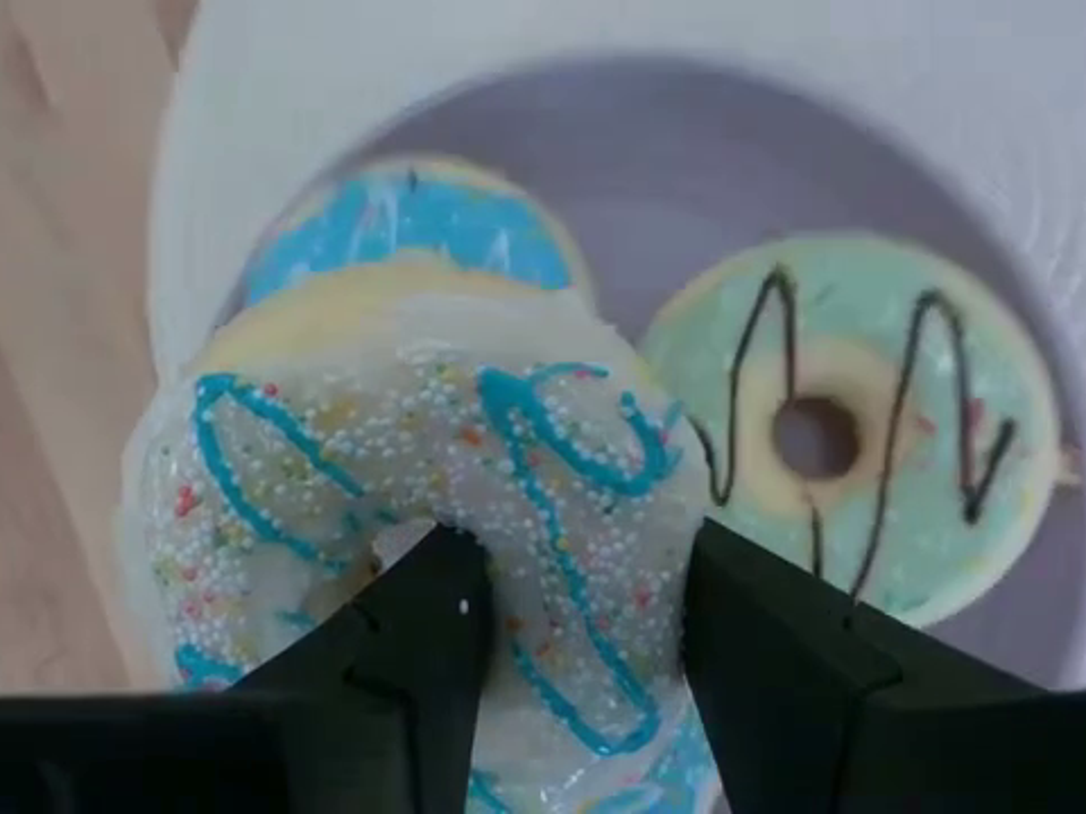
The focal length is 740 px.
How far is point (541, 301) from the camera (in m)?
0.09
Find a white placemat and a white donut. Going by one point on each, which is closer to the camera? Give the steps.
White placemat: pixel (1055, 100), depth ~ 16.5 cm
White donut: pixel (421, 392), depth ~ 8.4 cm
Comparison: 8.4 < 16.5
Closer to the camera: white donut
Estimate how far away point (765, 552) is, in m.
0.09
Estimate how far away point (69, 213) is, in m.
0.23
